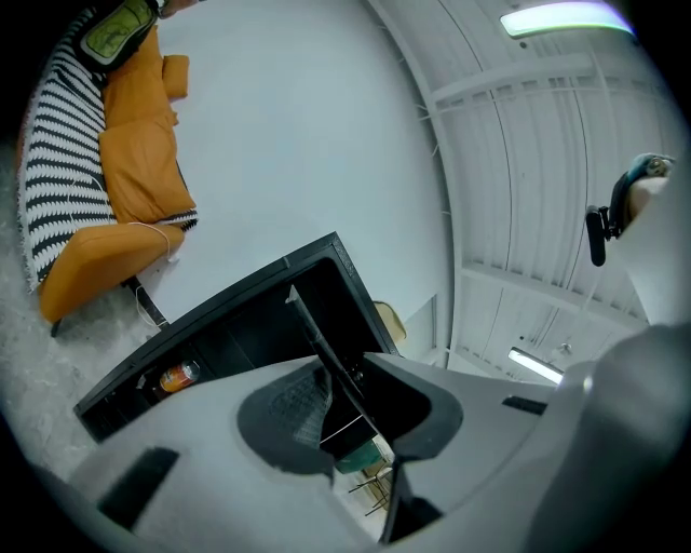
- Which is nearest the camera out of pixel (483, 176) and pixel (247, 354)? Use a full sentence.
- Pixel (483, 176) and pixel (247, 354) differ in depth, and the closer of them is pixel (247, 354).
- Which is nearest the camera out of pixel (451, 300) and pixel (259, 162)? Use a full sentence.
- Pixel (451, 300) and pixel (259, 162) differ in depth, and the closer of them is pixel (259, 162).
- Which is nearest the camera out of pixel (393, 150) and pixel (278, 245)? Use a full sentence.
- Pixel (393, 150) and pixel (278, 245) differ in depth, and the closer of them is pixel (278, 245).
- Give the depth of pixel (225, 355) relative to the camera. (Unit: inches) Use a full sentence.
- Pixel (225, 355) has a depth from the camera of 17.5 inches.
